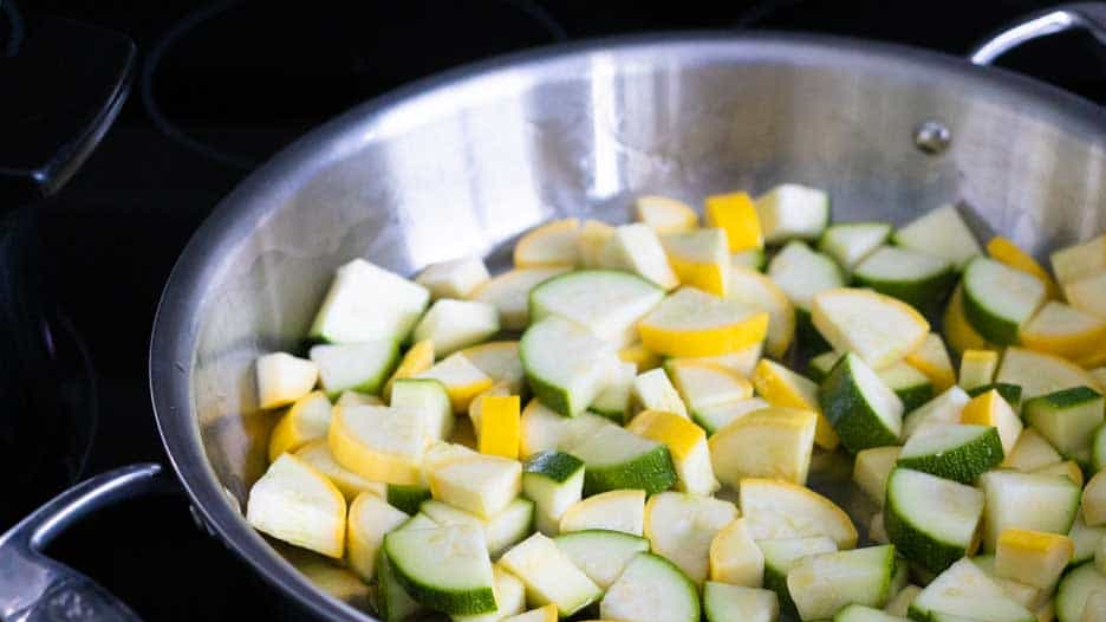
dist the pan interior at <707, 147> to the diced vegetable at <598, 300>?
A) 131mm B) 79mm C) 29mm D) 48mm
B) 79mm
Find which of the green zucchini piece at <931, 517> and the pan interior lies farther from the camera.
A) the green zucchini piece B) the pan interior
B) the pan interior
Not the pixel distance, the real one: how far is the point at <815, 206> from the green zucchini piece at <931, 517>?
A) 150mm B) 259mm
A) 150mm
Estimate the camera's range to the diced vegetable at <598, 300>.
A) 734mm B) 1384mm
A) 734mm
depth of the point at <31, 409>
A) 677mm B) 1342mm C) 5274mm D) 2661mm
A) 677mm
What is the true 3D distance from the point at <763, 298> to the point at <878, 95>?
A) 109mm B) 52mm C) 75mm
C) 75mm
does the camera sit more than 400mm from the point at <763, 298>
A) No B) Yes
B) Yes
